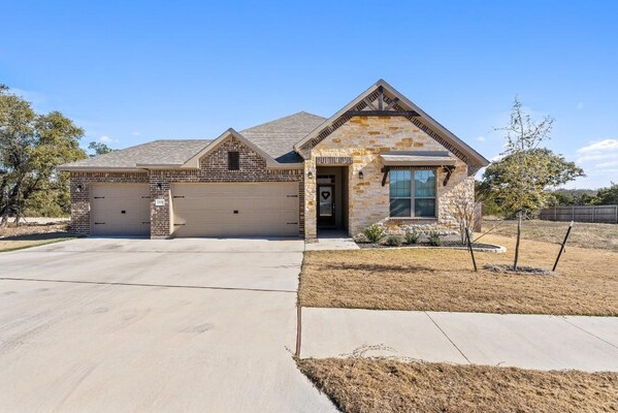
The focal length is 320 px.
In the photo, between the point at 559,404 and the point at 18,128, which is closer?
the point at 559,404

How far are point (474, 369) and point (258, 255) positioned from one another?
7.24 m

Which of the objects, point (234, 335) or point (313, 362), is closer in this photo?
point (313, 362)

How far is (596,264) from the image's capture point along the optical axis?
8.56 meters

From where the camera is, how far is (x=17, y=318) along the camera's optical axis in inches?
183

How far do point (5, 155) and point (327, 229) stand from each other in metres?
19.1

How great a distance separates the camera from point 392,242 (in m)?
11.8

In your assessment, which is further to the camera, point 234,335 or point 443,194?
point 443,194

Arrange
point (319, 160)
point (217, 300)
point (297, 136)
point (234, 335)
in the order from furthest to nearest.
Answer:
point (297, 136), point (319, 160), point (217, 300), point (234, 335)

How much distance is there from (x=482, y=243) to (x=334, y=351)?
35.8 feet

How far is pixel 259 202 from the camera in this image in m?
13.9

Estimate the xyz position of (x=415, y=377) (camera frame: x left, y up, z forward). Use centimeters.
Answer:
(-103, -166, 317)

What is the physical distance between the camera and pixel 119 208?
14.6 meters

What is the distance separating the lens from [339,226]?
54.0ft

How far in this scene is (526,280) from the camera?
6.91 m

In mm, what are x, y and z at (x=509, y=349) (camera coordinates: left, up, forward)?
(-2351, -1679, 3848)

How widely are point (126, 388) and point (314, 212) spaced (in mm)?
10311

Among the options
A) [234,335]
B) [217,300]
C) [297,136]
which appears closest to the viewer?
[234,335]

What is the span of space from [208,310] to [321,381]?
260cm

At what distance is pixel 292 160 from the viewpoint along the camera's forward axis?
13.8 metres

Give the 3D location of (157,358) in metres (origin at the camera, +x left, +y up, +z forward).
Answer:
(1.68, -1.69, 3.54)

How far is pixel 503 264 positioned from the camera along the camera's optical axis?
839 cm

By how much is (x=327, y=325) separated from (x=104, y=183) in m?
14.0
